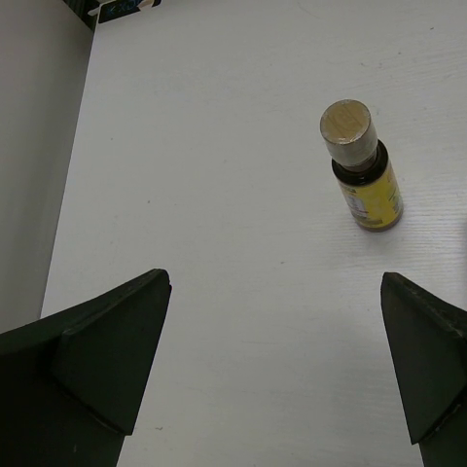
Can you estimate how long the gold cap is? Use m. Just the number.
0.037

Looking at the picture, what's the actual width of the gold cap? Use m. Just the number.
0.026

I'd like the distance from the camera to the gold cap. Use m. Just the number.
0.204

